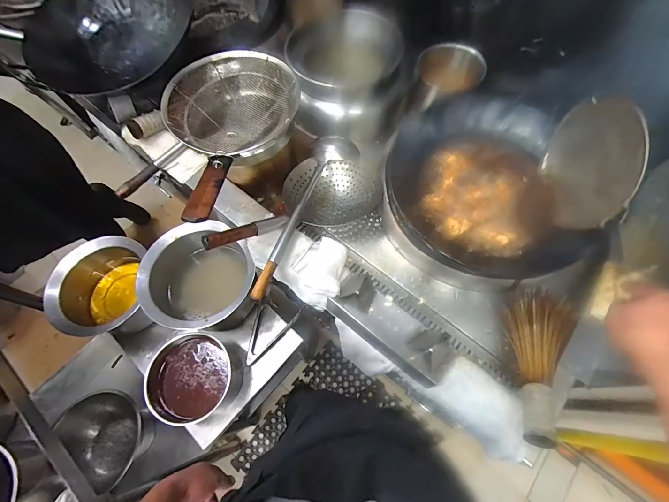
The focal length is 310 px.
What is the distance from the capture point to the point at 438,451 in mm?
1253

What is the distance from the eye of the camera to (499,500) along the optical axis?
3.848ft

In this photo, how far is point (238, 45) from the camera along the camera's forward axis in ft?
2.882

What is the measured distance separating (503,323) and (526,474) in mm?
926

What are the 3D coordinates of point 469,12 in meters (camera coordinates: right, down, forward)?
(0.333, -0.585, 0.765)

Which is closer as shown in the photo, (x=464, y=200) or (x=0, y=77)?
(x=464, y=200)

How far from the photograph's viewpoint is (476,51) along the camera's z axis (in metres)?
0.805

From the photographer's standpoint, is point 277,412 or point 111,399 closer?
point 111,399

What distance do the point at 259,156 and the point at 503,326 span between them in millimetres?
647

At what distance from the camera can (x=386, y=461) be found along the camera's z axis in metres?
1.277

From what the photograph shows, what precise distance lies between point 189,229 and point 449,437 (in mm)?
1257

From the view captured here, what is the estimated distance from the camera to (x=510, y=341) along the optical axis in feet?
2.150

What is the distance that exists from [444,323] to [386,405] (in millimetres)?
786

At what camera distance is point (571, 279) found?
2.187 ft

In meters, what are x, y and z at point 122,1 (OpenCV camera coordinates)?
(-0.545, -0.640, 0.798)

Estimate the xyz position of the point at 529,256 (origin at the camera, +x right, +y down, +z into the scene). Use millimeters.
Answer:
(396, 12, 630)

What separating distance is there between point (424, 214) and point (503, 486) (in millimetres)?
1182

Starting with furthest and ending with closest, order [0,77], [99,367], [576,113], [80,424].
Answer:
[0,77]
[99,367]
[80,424]
[576,113]

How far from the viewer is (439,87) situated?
850mm

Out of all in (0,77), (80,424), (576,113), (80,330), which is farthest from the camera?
(0,77)

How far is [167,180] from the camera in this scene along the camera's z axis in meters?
1.027

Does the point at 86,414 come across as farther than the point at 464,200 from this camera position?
Yes

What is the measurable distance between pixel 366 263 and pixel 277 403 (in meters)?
0.870
